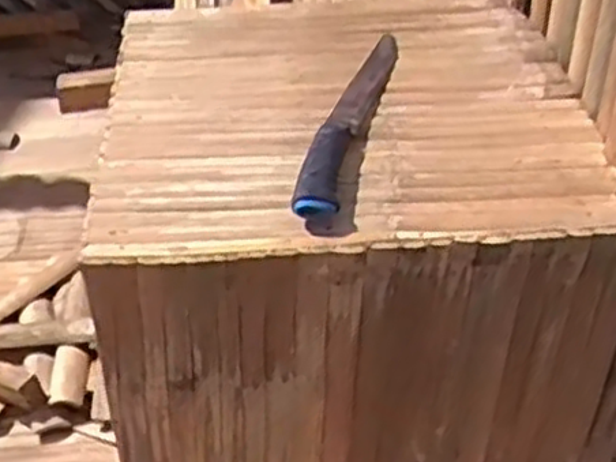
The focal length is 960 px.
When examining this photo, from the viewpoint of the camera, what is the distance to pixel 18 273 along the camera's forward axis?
6.039 ft

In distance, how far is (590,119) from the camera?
0.899 meters

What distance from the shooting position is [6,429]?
5.024 ft

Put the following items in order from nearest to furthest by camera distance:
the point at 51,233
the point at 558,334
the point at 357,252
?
the point at 357,252 < the point at 558,334 < the point at 51,233

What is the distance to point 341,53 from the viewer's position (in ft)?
3.391

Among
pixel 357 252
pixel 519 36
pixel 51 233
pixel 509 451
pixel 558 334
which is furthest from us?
pixel 51 233

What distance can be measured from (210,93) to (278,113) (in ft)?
0.247

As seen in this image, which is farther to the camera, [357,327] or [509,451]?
[509,451]

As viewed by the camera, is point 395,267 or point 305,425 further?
point 305,425

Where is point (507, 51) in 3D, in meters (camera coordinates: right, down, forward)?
(0.211, -0.190, 1.027)

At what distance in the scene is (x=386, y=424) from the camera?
0.880 m

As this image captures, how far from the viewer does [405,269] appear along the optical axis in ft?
2.497

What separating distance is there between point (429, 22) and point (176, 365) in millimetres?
513

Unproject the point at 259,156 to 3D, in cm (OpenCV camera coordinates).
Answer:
(-4.4, -6.7, 86.3)

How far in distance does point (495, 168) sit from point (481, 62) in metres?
0.219

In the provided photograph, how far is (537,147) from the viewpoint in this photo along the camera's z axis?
2.861 feet

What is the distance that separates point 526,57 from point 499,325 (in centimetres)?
32.8

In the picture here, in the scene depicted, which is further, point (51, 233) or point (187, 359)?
point (51, 233)

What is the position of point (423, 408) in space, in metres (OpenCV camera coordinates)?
(0.104, 0.161, 0.871)

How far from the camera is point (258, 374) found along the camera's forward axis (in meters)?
0.821

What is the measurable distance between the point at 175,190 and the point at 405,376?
25.9 centimetres

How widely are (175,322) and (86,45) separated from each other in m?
2.013

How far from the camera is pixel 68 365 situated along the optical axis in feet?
5.093
